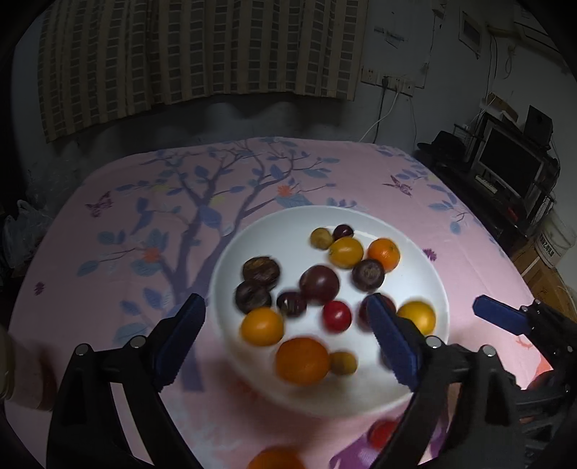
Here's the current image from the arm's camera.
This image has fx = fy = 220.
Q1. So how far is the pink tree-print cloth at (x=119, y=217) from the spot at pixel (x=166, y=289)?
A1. Around 17.9 centimetres.

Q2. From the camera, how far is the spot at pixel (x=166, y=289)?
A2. Around 22.1 centimetres.

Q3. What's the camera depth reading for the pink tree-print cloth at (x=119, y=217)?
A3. Around 28.9 centimetres.

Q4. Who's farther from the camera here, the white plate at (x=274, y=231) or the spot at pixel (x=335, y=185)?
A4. The spot at pixel (x=335, y=185).

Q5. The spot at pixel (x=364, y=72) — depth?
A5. Around 76.2 centimetres.

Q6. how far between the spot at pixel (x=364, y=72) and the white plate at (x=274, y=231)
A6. Around 96.8 centimetres.

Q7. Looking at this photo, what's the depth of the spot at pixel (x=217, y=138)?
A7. Around 86.0 centimetres.

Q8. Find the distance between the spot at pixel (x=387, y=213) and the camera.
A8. Around 35.5 centimetres.

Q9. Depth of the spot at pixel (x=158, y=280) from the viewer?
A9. Around 22.8 centimetres.

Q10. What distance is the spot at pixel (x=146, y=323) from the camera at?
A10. Around 18.8 centimetres.

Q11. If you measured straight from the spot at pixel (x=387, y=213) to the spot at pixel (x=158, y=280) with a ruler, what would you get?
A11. Around 36.3 centimetres.

